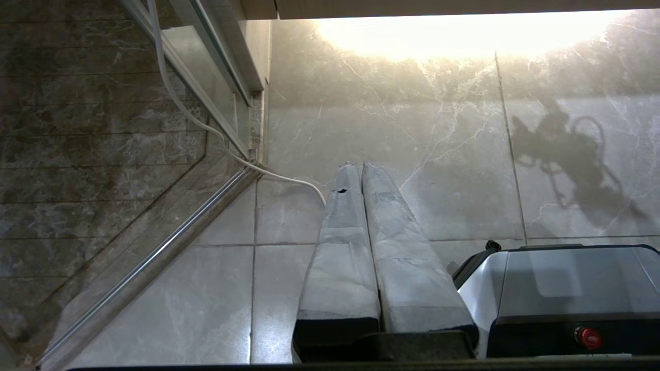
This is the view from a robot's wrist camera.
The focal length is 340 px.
The point at (421, 201) is how far from the camera? Answer in m. -> Around 0.696 metres.
Check which of the point at (505, 347) and the point at (544, 81) is farther from the camera. -> The point at (544, 81).
Tell me: the point at (481, 260) or the point at (87, 104), which is nearer the camera? -> The point at (481, 260).
what depth is the point at (344, 123) at
Answer in m. -> Around 0.736 metres.
How far does the camera sit from the point at (299, 51)? Answer in m. -> Around 0.777 metres.
The point at (421, 201) to the point at (544, 81), how far? Answer in m. -> Around 0.406 metres.
